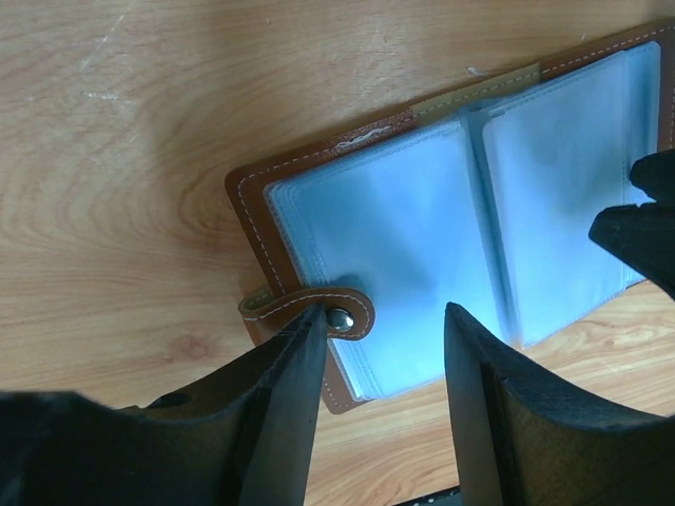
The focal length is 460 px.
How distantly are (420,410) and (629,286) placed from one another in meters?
0.104

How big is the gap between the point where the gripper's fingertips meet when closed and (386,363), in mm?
27

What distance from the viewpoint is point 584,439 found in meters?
0.041

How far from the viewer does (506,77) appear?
0.441 ft

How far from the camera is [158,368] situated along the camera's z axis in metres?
0.155

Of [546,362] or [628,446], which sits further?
[546,362]

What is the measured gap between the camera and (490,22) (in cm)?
12.9

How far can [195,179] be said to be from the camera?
131 mm

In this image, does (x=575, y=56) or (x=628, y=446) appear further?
(x=575, y=56)

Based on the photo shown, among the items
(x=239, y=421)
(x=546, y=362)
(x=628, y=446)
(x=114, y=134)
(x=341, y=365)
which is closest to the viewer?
(x=628, y=446)

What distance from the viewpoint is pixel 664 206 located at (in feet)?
0.396

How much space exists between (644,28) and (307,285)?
0.139m

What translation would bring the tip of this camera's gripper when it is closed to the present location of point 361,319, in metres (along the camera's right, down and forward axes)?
(-0.007, 0.003, 0.002)

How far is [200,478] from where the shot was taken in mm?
55

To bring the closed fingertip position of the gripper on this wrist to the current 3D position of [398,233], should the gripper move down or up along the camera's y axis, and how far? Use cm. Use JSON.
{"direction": "up", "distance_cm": 2.5}

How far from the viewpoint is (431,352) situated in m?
0.168

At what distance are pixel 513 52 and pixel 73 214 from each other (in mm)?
134

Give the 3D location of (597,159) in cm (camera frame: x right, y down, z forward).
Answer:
(9.0, -3.2, 14.8)

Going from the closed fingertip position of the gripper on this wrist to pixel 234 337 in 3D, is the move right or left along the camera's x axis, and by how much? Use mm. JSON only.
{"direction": "left", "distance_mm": 49}

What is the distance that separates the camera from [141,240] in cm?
13.5

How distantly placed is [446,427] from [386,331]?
7.7 cm

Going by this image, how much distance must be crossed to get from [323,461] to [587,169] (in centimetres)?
15.6

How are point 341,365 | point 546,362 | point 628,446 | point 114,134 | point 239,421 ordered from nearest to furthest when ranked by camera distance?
point 628,446 → point 239,421 → point 114,134 → point 341,365 → point 546,362

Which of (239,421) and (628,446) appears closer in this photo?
(628,446)

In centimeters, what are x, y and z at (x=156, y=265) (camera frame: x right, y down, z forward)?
(-5.2, 0.4, 13.9)

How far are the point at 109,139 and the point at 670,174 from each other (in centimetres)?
17.0

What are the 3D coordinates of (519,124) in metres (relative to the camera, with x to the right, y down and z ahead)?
(0.056, -0.040, 0.136)
